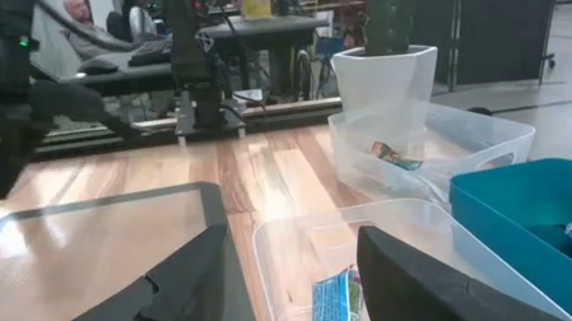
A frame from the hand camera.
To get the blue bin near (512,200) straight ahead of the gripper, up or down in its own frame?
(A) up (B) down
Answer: B
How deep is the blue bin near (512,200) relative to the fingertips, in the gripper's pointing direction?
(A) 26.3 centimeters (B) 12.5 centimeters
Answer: A
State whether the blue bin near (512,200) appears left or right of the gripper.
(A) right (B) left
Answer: A
